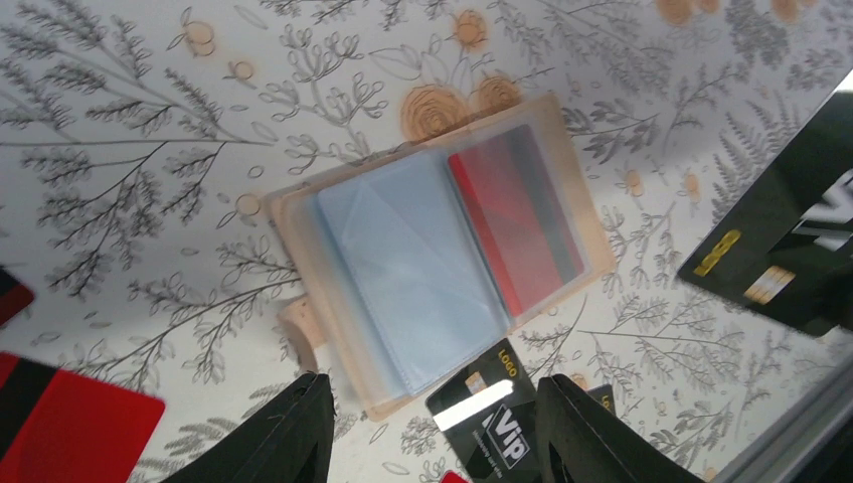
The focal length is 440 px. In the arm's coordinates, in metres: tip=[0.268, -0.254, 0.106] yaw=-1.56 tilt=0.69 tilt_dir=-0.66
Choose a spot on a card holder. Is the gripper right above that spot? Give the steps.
Card holder: pixel (434, 262)
Spot straight below the gripper: (331, 342)
Offset right in the image ≈ 0.044 m
Offset up in the image ≈ 0.034 m
Image right, in the arm's axes = (cos(yaw), sin(yaw)) = (cos(-1.56), sin(-1.56)) = (0.011, -1.000)
Image up, in the arm's axes = (-sin(yaw), cos(yaw)) = (1.000, 0.011)
Move = offset right × image right + offset up × image up = 0.044 × (0.011, -1.000) + 0.034 × (1.000, 0.011) = (0.034, -0.044) m
New position = tip + move = (0.268, -0.254) + (0.034, -0.044) = (0.302, -0.298) m
Length of the move = √(0.034² + (-0.044)²) = 0.056 m
Lined up (within 0.02 m)? 0.056 ≥ 0.02, so no
